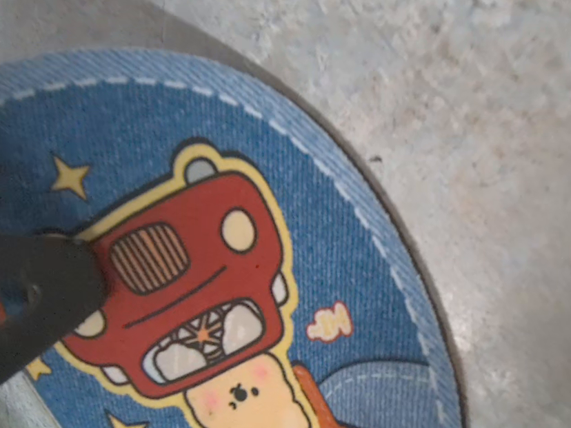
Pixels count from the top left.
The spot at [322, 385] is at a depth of 11.0 centimeters.
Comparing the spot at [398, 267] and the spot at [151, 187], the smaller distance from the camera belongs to the spot at [398, 267].
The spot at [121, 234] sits 13.4 centimeters from the camera.
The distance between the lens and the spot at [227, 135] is 11.2 centimeters.
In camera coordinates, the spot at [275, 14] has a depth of 11.3 centimeters.
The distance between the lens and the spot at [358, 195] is 9.8 centimeters.
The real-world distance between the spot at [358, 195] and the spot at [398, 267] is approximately 1.6 centimeters.
